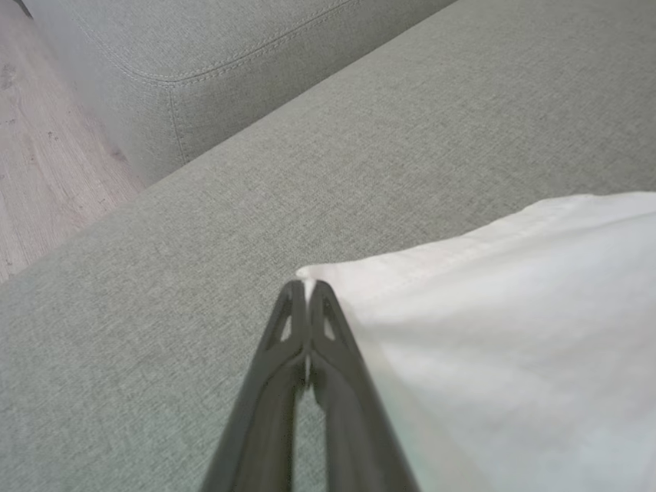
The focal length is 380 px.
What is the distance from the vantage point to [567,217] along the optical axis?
155mm

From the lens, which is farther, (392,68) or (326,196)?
(392,68)

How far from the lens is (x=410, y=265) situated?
14.5 cm

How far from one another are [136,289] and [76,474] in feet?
0.26

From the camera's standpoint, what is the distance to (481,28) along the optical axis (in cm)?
26.0

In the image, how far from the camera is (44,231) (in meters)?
0.67

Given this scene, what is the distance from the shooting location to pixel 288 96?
0.37 metres

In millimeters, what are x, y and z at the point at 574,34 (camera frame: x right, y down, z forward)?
(151, -130, 238)

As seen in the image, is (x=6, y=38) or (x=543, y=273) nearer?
(x=543, y=273)

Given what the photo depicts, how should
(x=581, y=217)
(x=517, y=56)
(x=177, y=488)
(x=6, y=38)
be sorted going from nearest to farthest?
(x=177, y=488) < (x=581, y=217) < (x=517, y=56) < (x=6, y=38)

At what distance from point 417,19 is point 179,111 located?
274 millimetres

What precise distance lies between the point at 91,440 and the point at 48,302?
0.260 feet

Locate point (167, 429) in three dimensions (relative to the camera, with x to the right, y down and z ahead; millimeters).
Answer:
(-60, 68, 132)

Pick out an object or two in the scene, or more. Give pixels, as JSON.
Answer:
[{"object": "white cloth", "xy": [543, 338]}]

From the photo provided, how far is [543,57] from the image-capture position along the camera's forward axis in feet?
0.75

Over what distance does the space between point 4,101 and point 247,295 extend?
1.16 meters

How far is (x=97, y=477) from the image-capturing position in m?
0.13

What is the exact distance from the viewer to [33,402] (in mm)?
145
